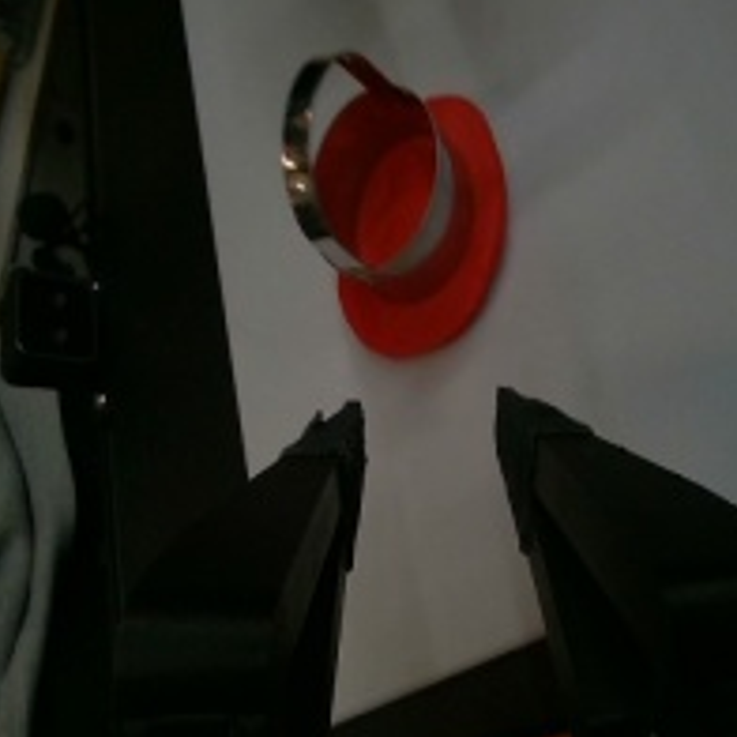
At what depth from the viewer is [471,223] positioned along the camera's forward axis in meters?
0.21

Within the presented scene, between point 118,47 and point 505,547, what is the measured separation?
350 millimetres

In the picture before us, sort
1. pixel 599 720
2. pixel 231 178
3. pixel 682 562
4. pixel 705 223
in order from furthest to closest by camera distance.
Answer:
pixel 231 178
pixel 705 223
pixel 599 720
pixel 682 562

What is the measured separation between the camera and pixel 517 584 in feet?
0.62

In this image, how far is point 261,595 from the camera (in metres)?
0.07

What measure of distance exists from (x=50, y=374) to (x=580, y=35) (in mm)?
305

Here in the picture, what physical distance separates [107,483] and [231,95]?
16.8 centimetres

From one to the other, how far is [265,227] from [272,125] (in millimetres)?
40

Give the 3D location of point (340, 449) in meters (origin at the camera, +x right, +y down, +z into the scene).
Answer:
(-0.005, 0.012, 0.116)

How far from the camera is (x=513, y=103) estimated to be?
0.22 metres

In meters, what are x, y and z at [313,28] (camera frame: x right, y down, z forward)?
(-0.027, -0.125, 0.287)

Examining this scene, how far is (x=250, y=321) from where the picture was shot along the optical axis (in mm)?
276

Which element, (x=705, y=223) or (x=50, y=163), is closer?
(x=705, y=223)

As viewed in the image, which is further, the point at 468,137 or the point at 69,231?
the point at 69,231

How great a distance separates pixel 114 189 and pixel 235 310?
0.13 metres

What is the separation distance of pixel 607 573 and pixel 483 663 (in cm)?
11.7

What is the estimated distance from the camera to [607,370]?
18.4cm

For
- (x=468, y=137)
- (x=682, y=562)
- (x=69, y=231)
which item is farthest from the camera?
(x=69, y=231)

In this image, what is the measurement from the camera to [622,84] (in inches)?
7.71

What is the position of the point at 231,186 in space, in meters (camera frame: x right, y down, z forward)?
(-0.069, -0.070, 0.301)

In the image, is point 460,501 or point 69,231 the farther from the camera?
point 69,231

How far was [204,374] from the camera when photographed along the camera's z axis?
28.8 centimetres

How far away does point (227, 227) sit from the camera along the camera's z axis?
29.7 cm
